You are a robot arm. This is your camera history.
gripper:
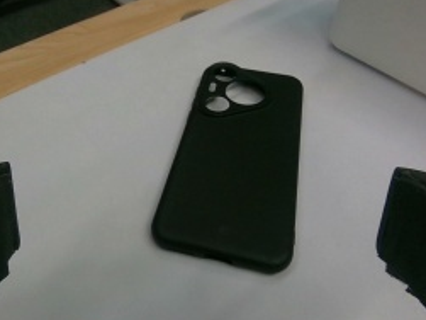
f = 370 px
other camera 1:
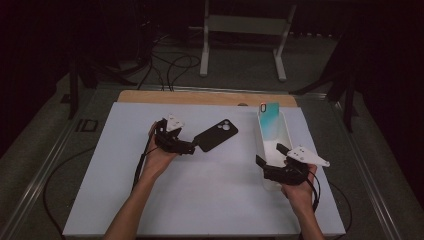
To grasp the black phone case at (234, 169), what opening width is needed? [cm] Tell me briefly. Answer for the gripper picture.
Roughly 7.6 cm.
